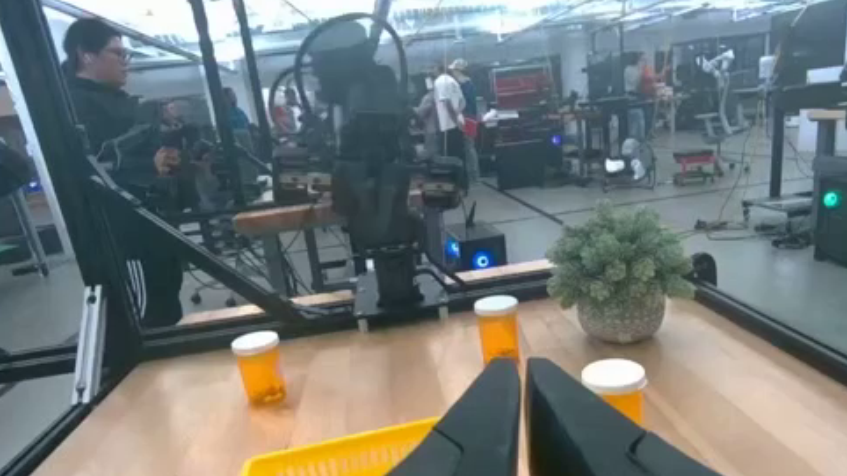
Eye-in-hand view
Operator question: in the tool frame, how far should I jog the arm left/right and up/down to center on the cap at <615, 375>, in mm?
right by 99 millimeters; down by 140 millimeters
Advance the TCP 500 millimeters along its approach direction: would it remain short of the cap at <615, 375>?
no
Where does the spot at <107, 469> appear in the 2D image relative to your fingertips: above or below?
below
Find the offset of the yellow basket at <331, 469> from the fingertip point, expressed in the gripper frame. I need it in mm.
left by 98 millimeters; down by 189 millimeters; forward by 216 millimeters
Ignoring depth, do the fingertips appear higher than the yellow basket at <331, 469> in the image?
yes
